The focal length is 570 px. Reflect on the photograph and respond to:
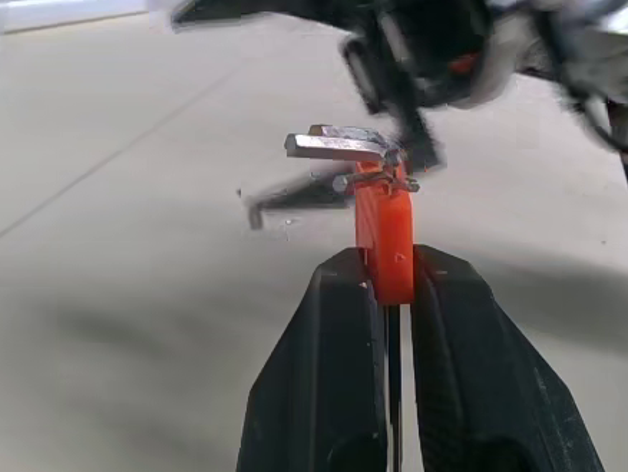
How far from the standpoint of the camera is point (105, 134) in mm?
411

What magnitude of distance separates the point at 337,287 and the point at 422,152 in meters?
0.135

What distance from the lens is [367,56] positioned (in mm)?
205

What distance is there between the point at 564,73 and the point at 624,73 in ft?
0.127

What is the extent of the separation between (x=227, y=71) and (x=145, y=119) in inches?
4.52

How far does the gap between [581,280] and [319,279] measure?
295mm

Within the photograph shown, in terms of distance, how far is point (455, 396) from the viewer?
0.211 feet

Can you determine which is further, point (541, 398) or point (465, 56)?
point (465, 56)

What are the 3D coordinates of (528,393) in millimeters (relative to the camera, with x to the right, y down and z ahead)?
(25, 18, 64)

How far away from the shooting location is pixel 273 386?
6.8 cm

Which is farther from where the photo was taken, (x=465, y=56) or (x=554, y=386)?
(x=465, y=56)

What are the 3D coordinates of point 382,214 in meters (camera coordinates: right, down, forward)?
(0.011, -0.003, 0.089)

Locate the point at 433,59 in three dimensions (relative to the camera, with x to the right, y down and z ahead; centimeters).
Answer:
(4.3, -6.4, 20.0)

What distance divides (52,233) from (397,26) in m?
0.226

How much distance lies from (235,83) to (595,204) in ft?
1.017

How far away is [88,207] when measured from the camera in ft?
1.114

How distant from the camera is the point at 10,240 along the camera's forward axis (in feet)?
1.021

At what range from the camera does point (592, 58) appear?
22.6 cm

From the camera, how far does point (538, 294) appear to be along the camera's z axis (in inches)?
12.52

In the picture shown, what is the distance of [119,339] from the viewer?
0.261m
